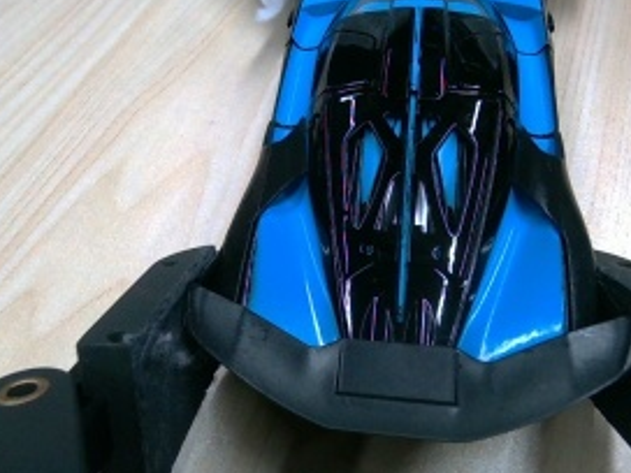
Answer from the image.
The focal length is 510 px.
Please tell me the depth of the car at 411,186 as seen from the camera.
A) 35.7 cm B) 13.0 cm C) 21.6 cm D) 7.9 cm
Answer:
D)
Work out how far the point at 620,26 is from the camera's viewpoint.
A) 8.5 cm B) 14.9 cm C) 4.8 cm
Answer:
B)
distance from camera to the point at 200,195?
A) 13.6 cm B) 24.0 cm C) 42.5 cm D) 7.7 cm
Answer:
A)
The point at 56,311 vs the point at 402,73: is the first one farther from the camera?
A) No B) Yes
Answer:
B)
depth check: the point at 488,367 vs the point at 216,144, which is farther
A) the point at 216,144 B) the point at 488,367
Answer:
A)
